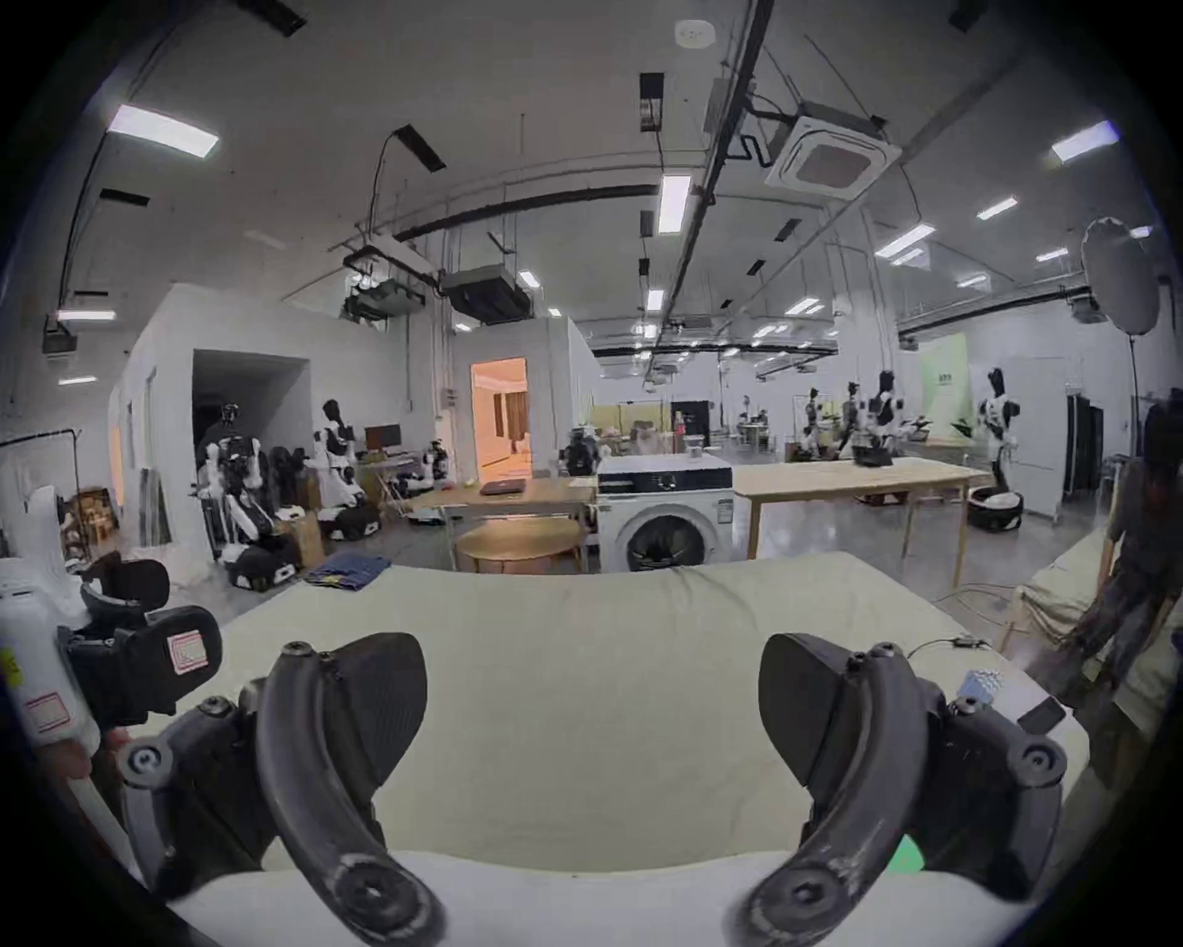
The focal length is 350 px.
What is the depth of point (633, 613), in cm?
83.8
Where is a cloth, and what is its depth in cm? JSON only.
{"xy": [347, 570], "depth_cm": 100.4}
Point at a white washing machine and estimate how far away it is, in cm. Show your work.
Pixel: (667, 508)
Endpoints: (598, 514), (733, 510)
Apparent span = sqrt((733 - 598)^2 + (514 - 510)^2) = 135 px
Actual span ≈ 57.6 cm
Depth = focal length * actual span / apparent span = 350 * 57.6 / 135 = 149.3 cm
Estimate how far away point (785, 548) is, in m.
2.616
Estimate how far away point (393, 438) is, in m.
5.126
